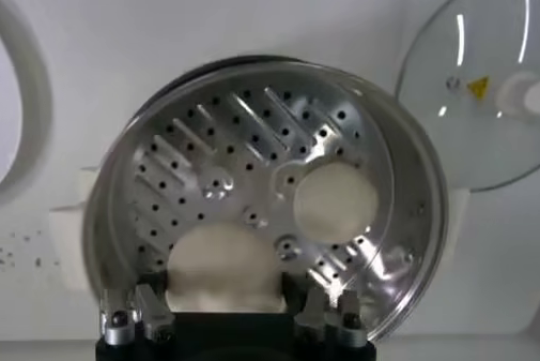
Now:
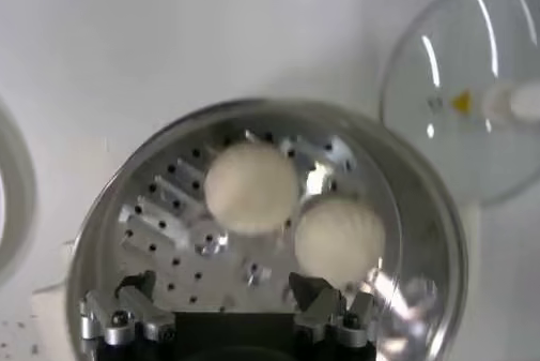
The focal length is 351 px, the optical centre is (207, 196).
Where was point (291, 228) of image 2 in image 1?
[293, 185]
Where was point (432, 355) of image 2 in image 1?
[396, 312]
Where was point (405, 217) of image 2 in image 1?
[399, 191]
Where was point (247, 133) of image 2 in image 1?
[267, 89]
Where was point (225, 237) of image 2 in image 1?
[230, 184]
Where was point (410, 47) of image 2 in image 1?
[440, 22]
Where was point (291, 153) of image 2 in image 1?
[305, 115]
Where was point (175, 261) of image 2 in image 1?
[182, 200]
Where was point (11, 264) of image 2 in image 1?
[22, 182]
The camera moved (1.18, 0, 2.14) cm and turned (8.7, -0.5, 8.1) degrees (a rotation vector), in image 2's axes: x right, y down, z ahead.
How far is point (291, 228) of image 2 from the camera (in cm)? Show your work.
In image 1: (293, 185)
Lens distortion: small
Without the rotation = (293, 185) rotated by (-8.7, 0.5, -8.1) degrees = (298, 226)
Disparity in x = 298 - 291 = 7 px, too small to triangulate
Depth by eye ≈ 32.2 cm
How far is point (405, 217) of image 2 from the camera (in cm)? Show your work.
In image 1: (399, 191)
Lens distortion: small
Without the rotation = (399, 191) rotated by (-8.7, 0.5, -8.1) degrees = (405, 217)
Disparity in x = 405 - 405 = 0 px, too small to triangulate
Depth by eye ≈ 30.6 cm
